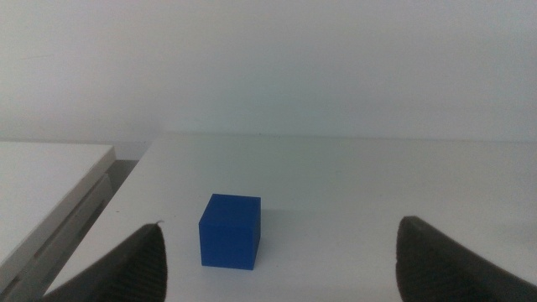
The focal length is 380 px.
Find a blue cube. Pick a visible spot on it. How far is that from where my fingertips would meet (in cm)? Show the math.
Where the fingertips would meet: at (284, 244), depth ≈ 11.9 cm
Blue cube: at (230, 231), depth ≈ 34.2 cm
Ahead = object depth - fingertip depth = 34.2 - 11.9 = 22.3 cm
Right of the fingertips ≈ -4.2 cm
Down from the fingertips ≈ 4.2 cm
Straight-line distance = √(ahead² + right² + down²) = √(22.3² + (-4.2)² + 4.2²) = 23.1 cm
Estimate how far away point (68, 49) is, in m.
0.597
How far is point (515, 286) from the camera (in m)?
0.075
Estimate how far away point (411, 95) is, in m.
0.606
